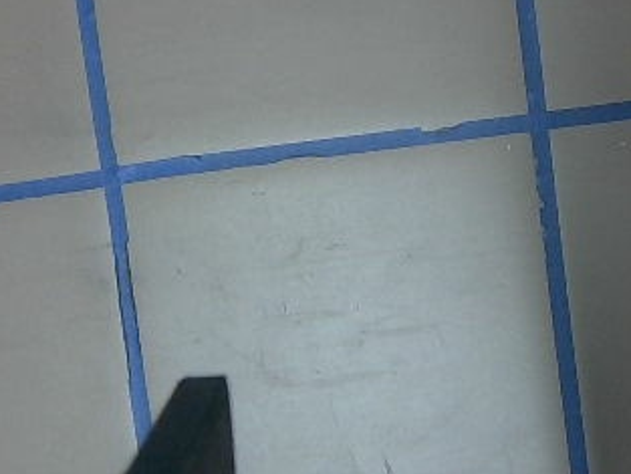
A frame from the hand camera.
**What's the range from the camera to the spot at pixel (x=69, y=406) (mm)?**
551mm

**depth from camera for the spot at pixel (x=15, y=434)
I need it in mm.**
558mm

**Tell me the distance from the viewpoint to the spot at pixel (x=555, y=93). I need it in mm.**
489mm

